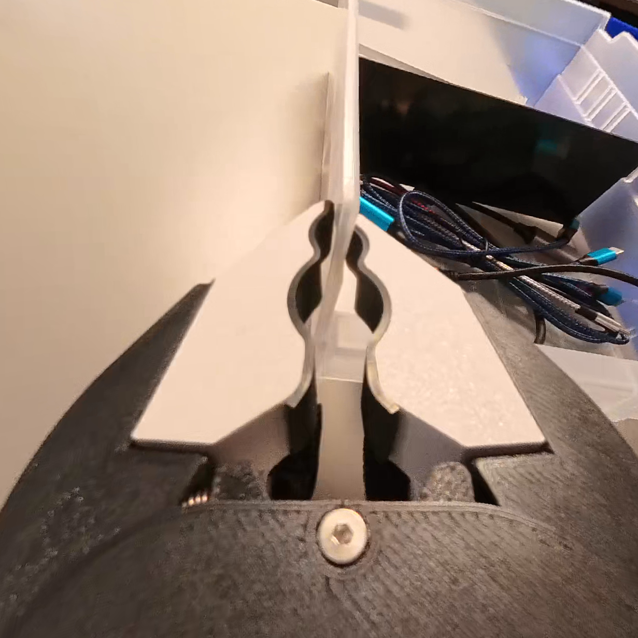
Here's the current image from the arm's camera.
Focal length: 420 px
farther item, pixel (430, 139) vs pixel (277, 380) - pixel (430, 139)
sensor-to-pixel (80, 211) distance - 20 cm
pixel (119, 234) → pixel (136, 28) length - 20 cm
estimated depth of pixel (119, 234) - 20 cm
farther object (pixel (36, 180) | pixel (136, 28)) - pixel (136, 28)
